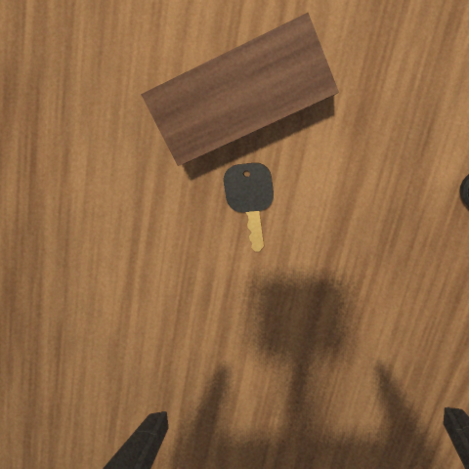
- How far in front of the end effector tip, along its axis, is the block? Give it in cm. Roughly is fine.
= 11
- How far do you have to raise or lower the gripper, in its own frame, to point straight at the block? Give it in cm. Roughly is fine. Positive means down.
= -10
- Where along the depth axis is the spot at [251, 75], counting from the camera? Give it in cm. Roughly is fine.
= 19
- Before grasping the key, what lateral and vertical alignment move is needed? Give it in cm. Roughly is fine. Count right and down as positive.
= -3, -4
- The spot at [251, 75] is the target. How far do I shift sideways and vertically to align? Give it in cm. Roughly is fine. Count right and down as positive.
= -2, -10
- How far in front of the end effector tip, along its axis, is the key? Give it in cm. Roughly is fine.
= 14
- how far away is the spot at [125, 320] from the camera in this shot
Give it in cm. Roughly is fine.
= 26
